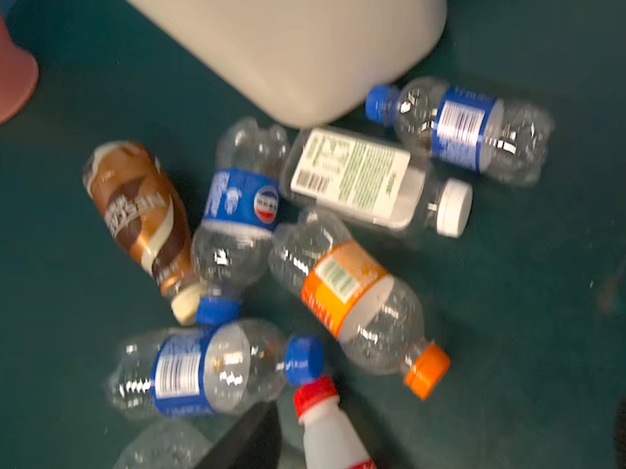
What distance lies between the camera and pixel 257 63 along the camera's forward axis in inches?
12.18

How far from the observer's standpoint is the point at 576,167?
30.7 centimetres

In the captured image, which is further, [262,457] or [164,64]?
[164,64]

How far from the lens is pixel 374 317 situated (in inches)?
11.86

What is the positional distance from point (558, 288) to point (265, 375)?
0.734 feet

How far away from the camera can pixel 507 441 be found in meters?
0.29

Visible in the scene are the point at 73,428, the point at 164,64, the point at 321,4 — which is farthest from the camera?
the point at 164,64

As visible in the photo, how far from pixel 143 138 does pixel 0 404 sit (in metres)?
0.25

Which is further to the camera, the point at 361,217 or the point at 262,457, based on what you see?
the point at 361,217

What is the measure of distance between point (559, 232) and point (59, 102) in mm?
570

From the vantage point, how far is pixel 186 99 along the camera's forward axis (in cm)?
50.3

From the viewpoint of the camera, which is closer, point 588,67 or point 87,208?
point 588,67

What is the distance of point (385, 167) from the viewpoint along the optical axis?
0.34 meters

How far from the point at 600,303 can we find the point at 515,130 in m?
0.14

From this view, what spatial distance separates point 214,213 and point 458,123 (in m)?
0.20

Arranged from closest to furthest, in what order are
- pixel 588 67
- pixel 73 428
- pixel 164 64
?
pixel 588 67, pixel 73 428, pixel 164 64

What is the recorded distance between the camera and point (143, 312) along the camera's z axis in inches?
17.92

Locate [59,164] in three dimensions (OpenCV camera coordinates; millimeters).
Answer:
(-260, -77, 552)

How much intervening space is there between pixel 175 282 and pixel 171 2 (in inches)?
8.41

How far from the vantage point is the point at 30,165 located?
0.57 m

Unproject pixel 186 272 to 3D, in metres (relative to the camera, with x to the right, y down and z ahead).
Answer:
(-0.096, 0.026, 0.400)

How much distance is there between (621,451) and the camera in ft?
0.27

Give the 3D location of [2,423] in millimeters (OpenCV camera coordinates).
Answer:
(-255, 149, 488)
